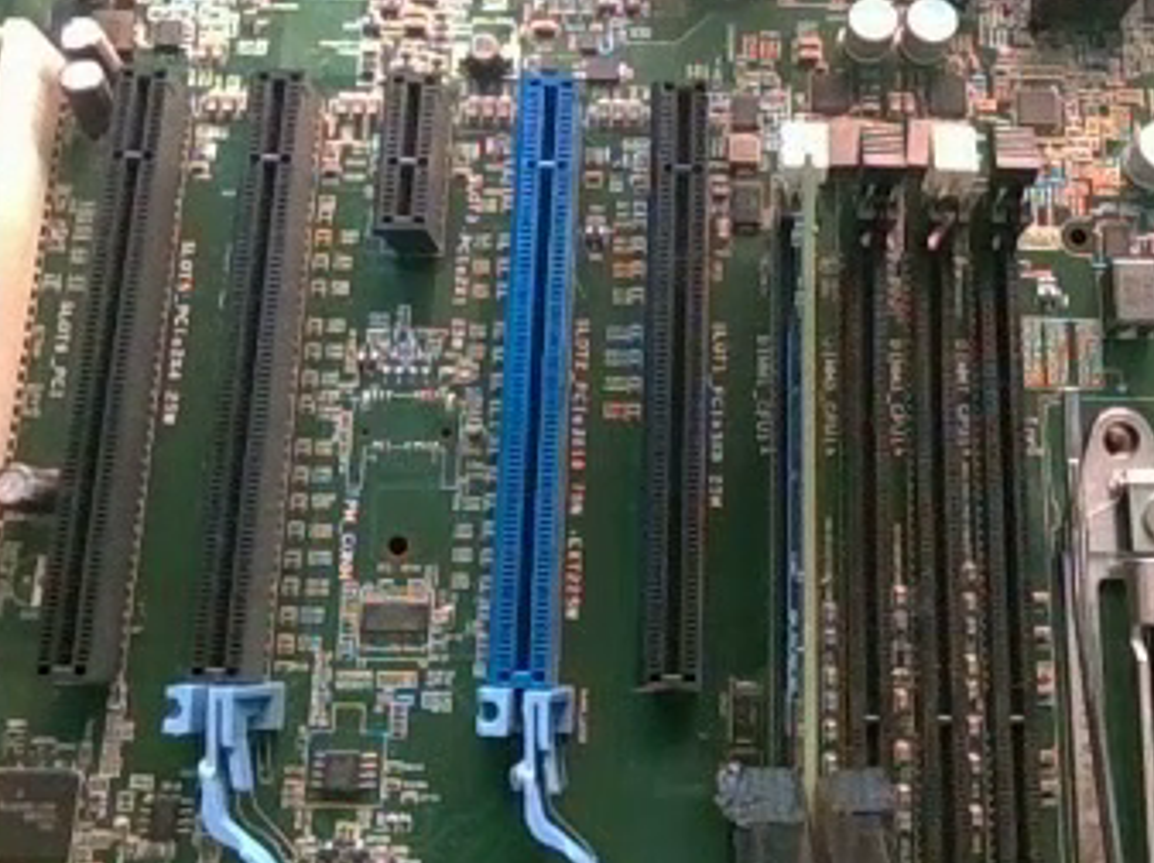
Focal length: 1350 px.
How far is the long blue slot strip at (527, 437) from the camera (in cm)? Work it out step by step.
Actual size ≈ 10.8 cm
Edge pixels: (518, 87), (538, 840)
Apparent size = sqrt((538 - 518)^2 + (840 - 87)^2) = 753 px
Distance = focal length * actual size / apparent size = 1350 * 10.8 / 753 = 19.4 cm
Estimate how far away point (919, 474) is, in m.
0.202
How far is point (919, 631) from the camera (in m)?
0.196
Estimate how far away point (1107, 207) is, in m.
0.217
